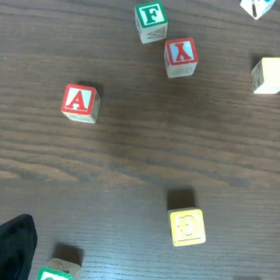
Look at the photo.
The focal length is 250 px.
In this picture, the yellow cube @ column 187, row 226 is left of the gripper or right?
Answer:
right
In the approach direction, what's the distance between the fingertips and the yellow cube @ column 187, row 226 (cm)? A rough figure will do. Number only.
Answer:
10
